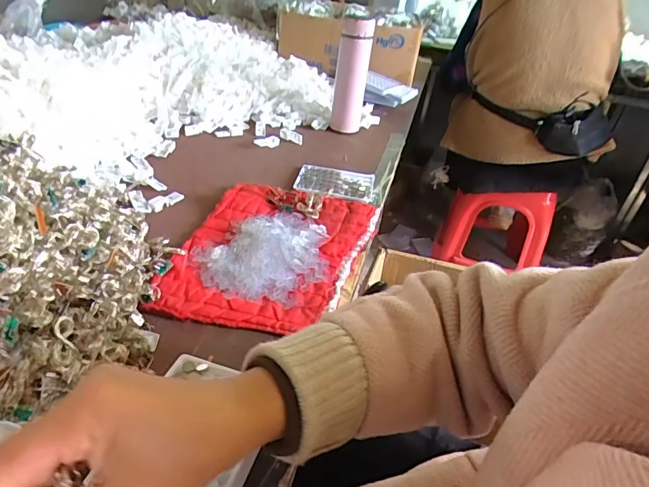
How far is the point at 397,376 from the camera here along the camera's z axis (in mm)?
290

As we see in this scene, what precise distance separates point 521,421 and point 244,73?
37.77 inches

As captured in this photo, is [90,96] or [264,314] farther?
[90,96]

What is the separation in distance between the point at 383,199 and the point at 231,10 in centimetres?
117.2

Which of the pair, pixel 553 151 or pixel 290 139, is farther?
pixel 553 151

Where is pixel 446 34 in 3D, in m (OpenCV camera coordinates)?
(0.530, -0.909, 1.939)

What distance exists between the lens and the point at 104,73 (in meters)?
0.863

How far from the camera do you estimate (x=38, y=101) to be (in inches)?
27.12

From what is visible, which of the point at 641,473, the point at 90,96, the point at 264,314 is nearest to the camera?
the point at 641,473

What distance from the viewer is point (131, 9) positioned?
5.537ft

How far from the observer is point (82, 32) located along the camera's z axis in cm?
114.8

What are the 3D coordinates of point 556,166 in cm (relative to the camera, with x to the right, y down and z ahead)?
(73.4, -24.5, 141.1)

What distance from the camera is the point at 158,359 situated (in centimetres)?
43.4

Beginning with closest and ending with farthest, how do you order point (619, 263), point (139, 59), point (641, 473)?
point (641, 473), point (619, 263), point (139, 59)

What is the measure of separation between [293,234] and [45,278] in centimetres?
31.6

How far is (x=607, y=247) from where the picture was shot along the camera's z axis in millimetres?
1877

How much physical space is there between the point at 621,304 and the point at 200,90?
919 millimetres

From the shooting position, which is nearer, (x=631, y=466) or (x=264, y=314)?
(x=631, y=466)

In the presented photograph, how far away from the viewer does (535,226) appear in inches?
60.46

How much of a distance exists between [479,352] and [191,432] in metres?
0.194

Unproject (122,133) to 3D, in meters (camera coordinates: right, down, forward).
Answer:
(-0.351, -0.191, 0.774)

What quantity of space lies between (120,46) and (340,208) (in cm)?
62.0

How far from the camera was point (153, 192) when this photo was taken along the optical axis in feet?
2.238
